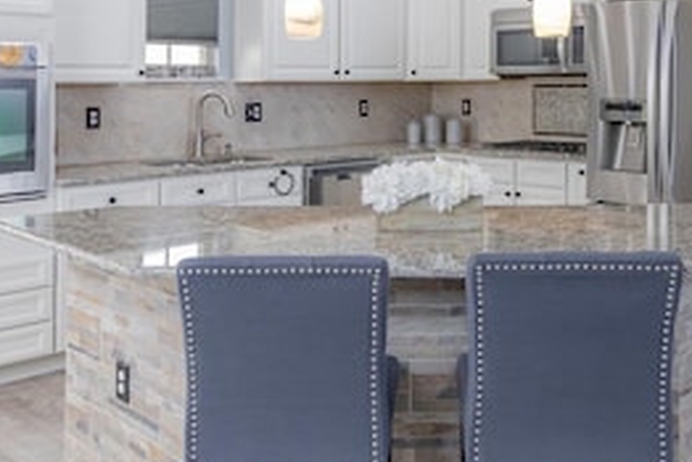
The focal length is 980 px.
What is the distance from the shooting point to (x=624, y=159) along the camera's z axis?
4.69 meters

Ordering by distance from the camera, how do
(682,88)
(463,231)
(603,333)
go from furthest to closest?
(682,88)
(463,231)
(603,333)

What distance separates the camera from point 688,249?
7.70 ft

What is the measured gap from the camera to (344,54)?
19.4 ft

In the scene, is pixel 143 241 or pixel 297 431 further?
pixel 143 241

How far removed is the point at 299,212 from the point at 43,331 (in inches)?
73.0

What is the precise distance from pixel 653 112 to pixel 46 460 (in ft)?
9.70

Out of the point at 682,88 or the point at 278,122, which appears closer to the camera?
the point at 682,88

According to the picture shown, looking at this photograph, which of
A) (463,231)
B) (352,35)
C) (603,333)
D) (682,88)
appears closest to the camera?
(603,333)

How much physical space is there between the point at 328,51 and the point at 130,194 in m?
1.64

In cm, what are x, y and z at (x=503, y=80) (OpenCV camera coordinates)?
(102, -98, 627)

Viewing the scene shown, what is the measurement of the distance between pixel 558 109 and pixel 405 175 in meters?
3.70

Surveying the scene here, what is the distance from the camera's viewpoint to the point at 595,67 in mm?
4794

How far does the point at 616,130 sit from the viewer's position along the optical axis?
15.5 ft

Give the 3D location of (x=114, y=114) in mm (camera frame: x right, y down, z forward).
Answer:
(-1208, -626, 5421)

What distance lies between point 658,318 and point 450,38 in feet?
14.5

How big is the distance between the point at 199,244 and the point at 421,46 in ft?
12.6

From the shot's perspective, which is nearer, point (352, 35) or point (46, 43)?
point (46, 43)

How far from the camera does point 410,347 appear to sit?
97.7 inches

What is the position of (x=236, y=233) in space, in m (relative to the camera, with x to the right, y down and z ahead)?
(-0.29, 0.00, 2.80)

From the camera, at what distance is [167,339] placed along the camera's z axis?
9.12 feet

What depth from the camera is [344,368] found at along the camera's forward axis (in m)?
2.02

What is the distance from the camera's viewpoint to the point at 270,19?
557 centimetres
